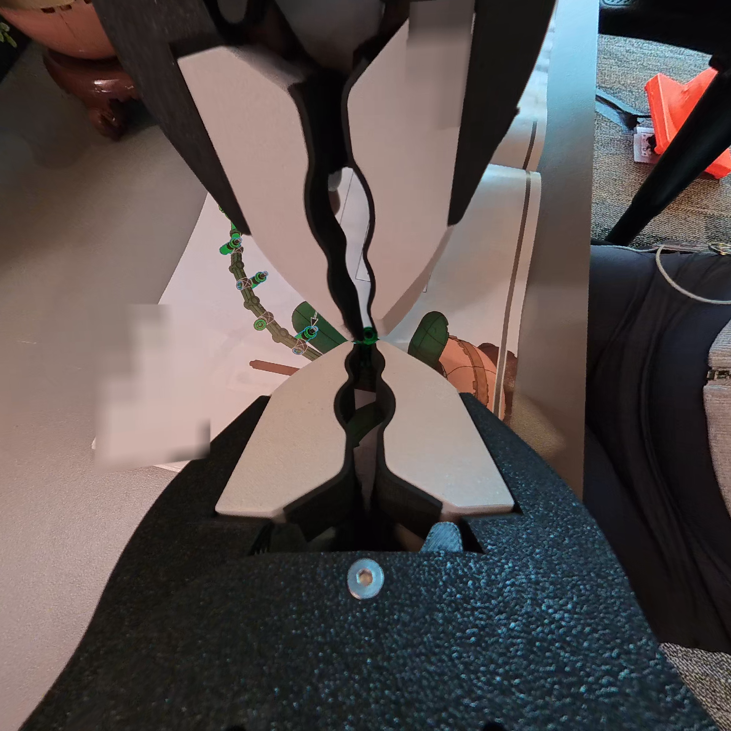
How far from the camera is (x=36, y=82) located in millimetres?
198

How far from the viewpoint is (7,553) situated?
12.6 cm

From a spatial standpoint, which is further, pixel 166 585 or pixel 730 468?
pixel 730 468

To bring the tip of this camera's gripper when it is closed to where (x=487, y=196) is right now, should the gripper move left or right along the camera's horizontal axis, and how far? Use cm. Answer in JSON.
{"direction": "right", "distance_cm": 6.7}

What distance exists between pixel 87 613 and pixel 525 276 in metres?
0.241

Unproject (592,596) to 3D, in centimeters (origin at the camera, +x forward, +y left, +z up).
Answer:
(5.0, -3.7, -3.8)

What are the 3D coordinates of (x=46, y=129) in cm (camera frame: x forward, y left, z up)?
(18.7, 19.5, 14.4)

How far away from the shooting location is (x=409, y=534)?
0.126 m

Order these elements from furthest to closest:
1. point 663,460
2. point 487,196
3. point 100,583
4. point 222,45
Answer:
point 663,460 → point 487,196 → point 100,583 → point 222,45

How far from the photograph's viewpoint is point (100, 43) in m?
0.151

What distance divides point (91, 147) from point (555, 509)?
28.5cm

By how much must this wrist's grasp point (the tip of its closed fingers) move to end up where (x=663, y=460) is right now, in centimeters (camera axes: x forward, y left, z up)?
(7.8, -21.5, -7.8)

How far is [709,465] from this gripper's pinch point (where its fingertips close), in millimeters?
238

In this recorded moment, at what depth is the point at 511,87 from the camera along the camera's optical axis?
6.4 cm

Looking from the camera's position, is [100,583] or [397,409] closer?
[397,409]

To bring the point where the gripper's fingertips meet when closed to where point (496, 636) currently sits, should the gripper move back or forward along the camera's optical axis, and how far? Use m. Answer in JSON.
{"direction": "back", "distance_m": 0.101}

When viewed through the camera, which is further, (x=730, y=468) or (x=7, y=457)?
(x=730, y=468)

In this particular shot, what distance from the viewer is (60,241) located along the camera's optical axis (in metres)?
0.166

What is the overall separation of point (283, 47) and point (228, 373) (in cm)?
11.7

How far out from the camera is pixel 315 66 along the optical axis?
0.264ft

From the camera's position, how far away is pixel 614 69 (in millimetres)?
1151

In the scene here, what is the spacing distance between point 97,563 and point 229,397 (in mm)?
82

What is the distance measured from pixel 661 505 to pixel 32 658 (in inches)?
14.17

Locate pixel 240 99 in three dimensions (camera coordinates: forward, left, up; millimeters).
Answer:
(71, 29, 62)

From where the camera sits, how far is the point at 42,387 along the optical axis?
145mm

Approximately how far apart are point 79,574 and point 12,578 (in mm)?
27

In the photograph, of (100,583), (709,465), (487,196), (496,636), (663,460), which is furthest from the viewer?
(663,460)
